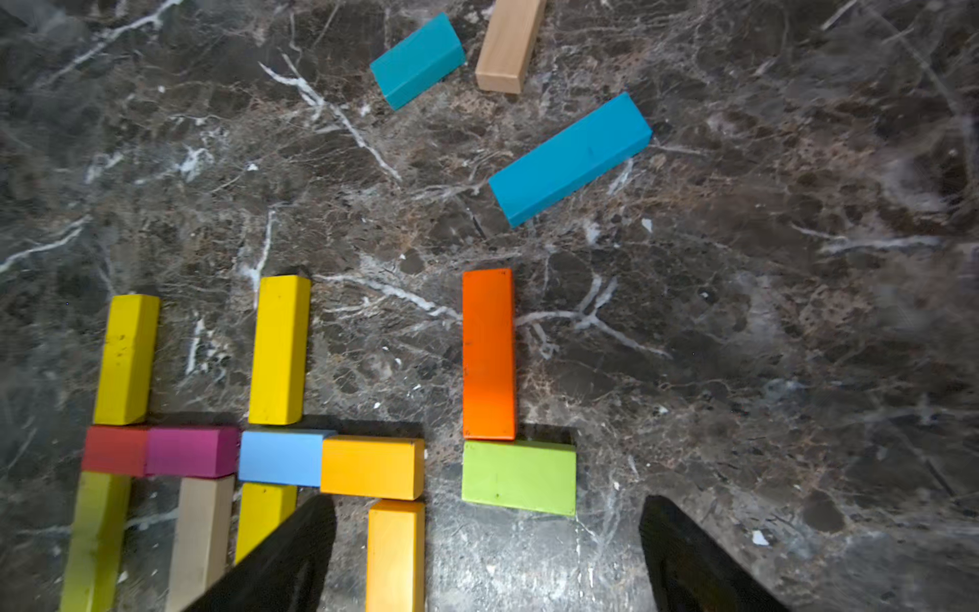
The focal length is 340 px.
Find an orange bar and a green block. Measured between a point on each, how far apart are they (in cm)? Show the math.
Orange bar: pixel (488, 354), depth ≈ 19.3 cm
Green block: pixel (519, 477), depth ≈ 18.0 cm
Difference across the image ≈ 6.1 cm
Depth difference = 19.3 - 18.0 = 1.3 cm
Distance = √(difference across the image² + depth difference²) = √(6.1² + 1.3²) = 6.2 cm
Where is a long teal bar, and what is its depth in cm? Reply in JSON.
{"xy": [569, 159], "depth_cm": 19.8}
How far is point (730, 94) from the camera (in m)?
0.197
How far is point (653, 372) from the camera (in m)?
0.187
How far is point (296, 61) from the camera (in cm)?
27.3
